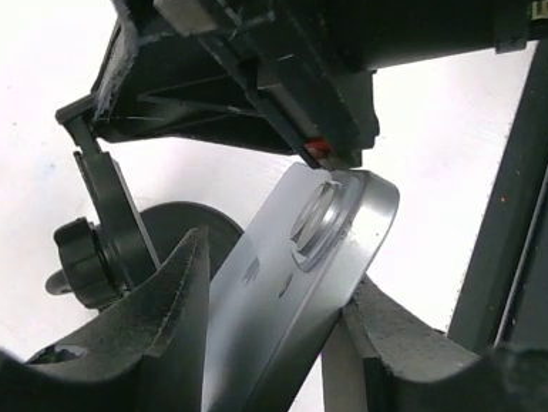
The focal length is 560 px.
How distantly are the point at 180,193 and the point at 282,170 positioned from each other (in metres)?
0.073

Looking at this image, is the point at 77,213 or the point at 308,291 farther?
the point at 77,213

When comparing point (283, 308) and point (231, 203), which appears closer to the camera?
point (283, 308)

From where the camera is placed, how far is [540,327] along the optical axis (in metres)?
0.369

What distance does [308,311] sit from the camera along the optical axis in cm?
9.6

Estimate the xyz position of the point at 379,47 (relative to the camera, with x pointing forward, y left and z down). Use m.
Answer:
(0.107, -0.020, -0.031)

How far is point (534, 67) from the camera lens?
1.301 feet

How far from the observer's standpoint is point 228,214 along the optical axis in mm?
388

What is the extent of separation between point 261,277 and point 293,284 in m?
0.019

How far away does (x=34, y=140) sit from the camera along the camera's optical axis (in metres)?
0.401

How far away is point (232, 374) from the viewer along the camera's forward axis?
0.114m

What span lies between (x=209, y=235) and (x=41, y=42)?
197 mm

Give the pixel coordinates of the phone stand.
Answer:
(104, 206)

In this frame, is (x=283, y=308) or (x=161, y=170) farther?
(x=161, y=170)

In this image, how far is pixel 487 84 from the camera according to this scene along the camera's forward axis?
0.396m

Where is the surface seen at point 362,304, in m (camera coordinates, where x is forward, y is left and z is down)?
(0.103, -0.016, 0.018)

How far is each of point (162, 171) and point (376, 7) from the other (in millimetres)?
310

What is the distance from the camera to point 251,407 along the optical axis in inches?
4.08
